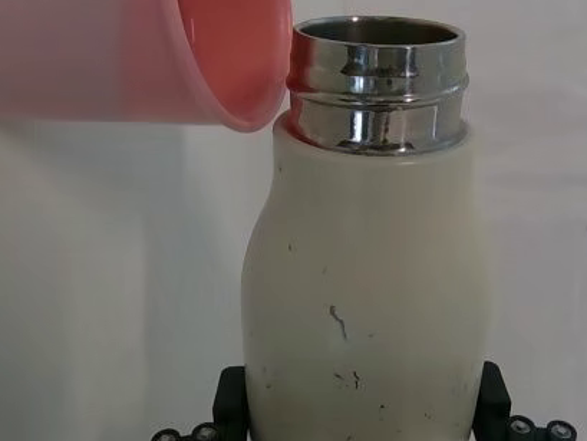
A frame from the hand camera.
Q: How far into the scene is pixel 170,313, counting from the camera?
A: 10.1 inches
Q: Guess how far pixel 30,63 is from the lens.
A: 5.3 inches
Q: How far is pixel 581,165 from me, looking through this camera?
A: 17.3 inches
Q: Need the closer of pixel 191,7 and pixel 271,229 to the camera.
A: pixel 271,229
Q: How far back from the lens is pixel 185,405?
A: 10.5 inches
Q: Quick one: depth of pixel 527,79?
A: 17.8 inches
